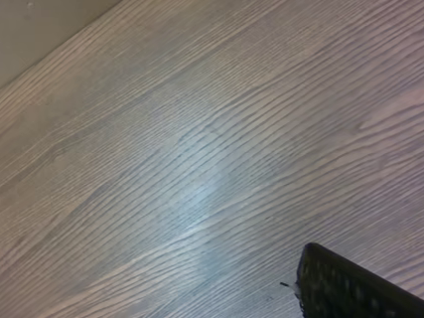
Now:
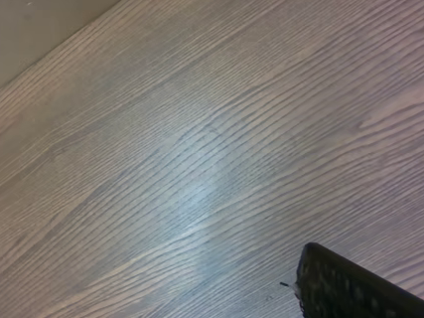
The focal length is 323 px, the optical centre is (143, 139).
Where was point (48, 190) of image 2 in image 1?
[48, 190]
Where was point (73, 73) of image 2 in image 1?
[74, 73]
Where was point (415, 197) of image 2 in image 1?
[415, 197]
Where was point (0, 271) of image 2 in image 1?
[1, 272]
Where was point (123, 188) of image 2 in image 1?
[124, 188]
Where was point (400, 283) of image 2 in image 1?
[401, 284]
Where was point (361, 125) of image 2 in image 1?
[362, 126]
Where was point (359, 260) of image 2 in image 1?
[360, 261]
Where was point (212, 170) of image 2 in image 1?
[213, 171]
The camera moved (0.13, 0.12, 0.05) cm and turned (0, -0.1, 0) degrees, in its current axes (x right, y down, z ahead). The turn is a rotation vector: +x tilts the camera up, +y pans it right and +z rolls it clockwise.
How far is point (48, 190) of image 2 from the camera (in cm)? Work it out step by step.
Match in image 1: (48, 190)
Lens distortion: small
Without the rotation = (48, 190) rotated by (0, 0.1, 0) degrees = (49, 190)
Parallax in x = 49 − 48 = 1 px, too small to triangulate
Depth ≈ 52.8 cm
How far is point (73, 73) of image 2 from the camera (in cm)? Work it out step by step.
Match in image 1: (74, 73)
Lens distortion: small
Without the rotation = (74, 73) rotated by (0, 0.1, 0) degrees = (75, 73)
Parallax in x = 75 − 73 = 2 px, too small to triangulate
Depth ≈ 55.1 cm
